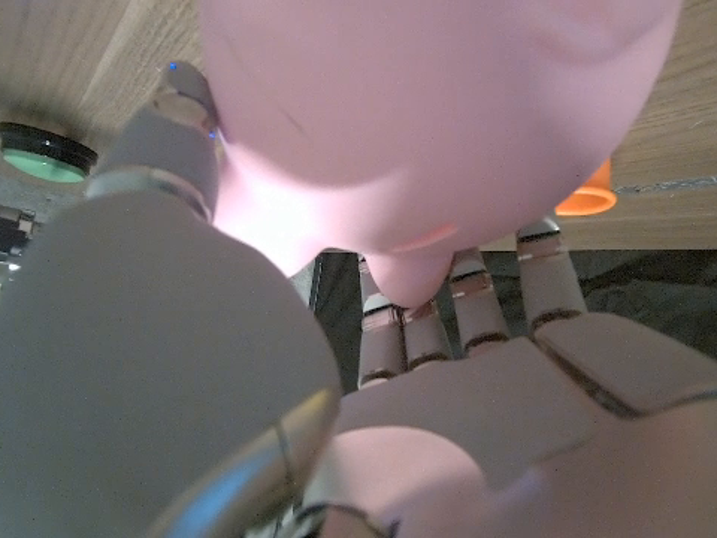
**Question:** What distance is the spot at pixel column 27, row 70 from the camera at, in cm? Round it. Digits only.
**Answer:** 28

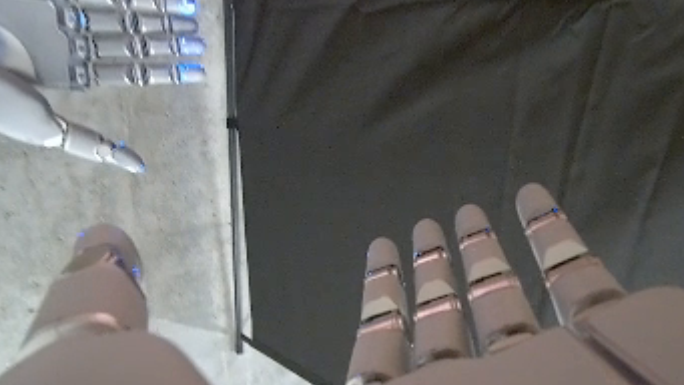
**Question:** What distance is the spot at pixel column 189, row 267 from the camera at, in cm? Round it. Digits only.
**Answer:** 115

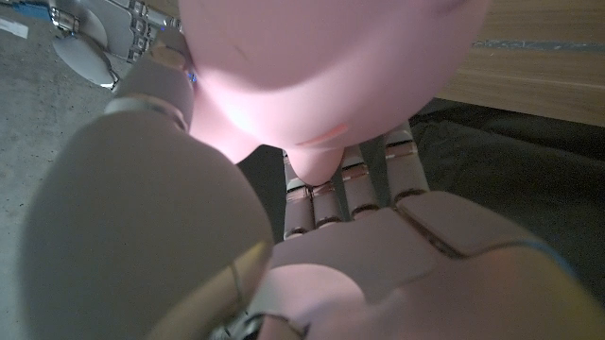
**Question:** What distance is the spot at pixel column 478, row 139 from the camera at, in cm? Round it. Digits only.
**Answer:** 49

